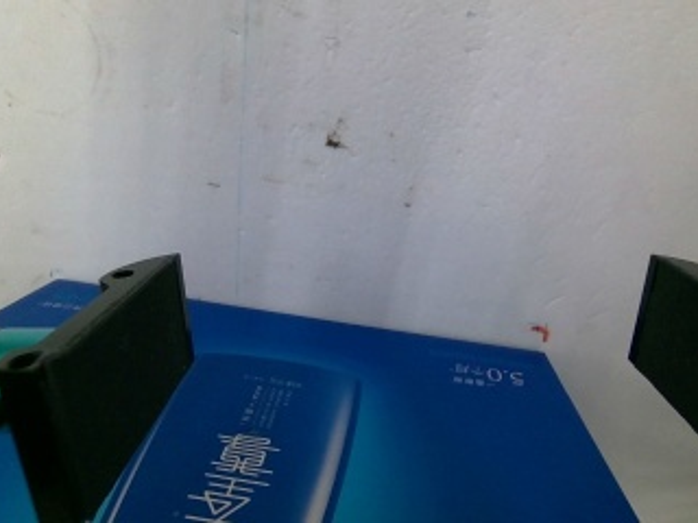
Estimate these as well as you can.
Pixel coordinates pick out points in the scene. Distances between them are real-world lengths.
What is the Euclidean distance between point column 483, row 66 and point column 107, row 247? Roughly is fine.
19 centimeters.

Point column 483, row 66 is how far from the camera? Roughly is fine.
19 centimeters.

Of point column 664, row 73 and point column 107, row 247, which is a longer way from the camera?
Point column 107, row 247.

